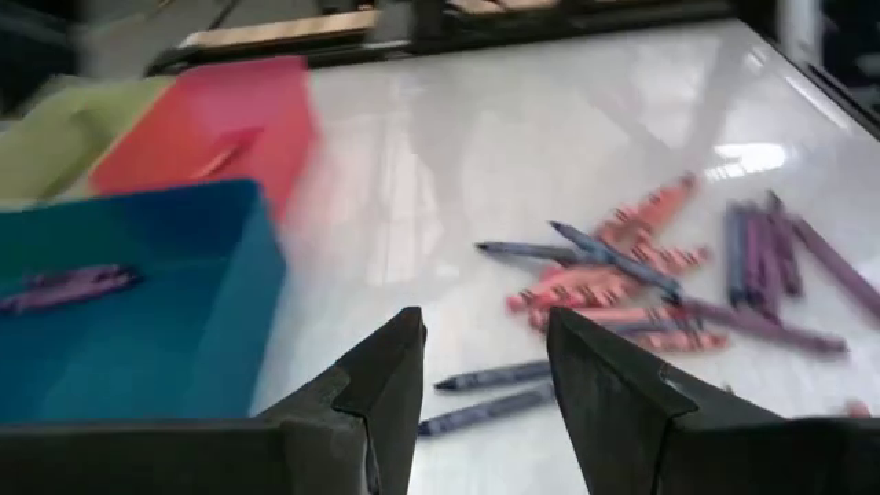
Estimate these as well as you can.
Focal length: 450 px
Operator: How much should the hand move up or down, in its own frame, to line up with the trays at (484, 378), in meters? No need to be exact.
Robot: down: 0.10 m
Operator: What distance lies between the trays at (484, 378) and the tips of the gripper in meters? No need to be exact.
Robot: 0.16 m
